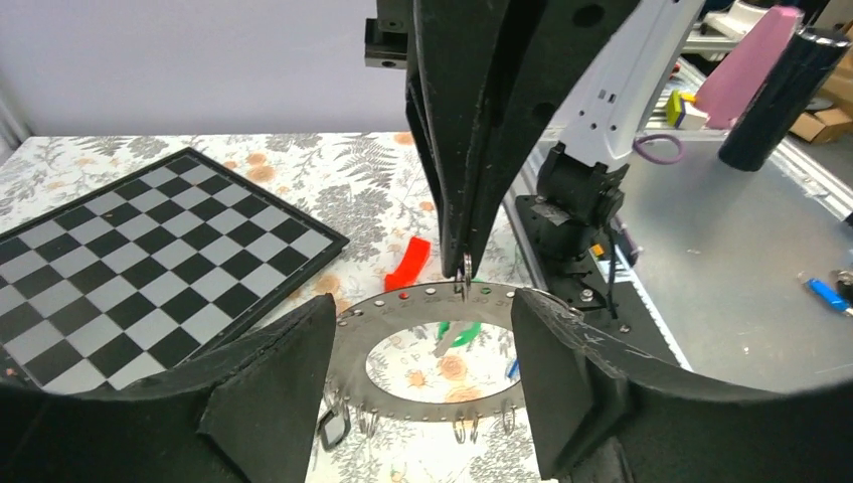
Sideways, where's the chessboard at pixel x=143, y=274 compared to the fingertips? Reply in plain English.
The lateral shift required before the jaws line up with the chessboard at pixel x=143, y=274 is 30.6 cm left.
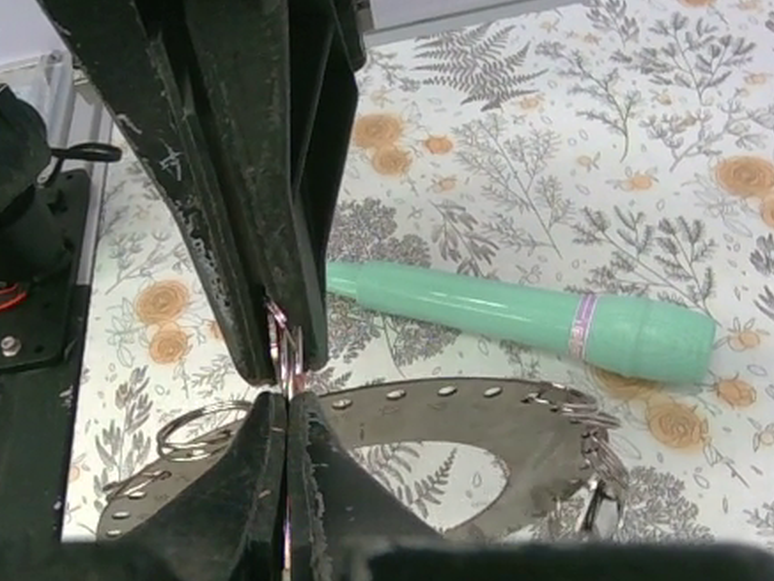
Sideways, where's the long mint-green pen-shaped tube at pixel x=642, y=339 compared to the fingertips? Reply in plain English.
The lateral shift required before the jaws line up with the long mint-green pen-shaped tube at pixel x=642, y=339 is 18.5 cm right.
